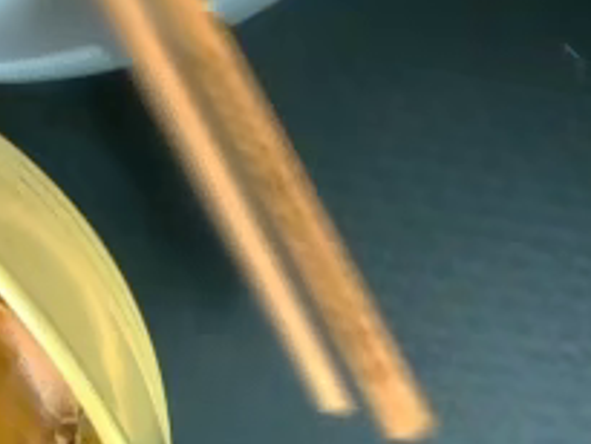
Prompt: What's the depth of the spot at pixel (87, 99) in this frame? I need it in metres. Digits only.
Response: 0.184

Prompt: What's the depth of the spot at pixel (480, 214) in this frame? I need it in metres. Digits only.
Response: 0.201

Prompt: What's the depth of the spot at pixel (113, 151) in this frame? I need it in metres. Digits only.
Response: 0.186

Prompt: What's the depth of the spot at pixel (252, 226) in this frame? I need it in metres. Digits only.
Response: 0.161

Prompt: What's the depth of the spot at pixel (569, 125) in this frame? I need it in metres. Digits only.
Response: 0.201

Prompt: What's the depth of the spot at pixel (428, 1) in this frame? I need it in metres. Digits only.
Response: 0.193

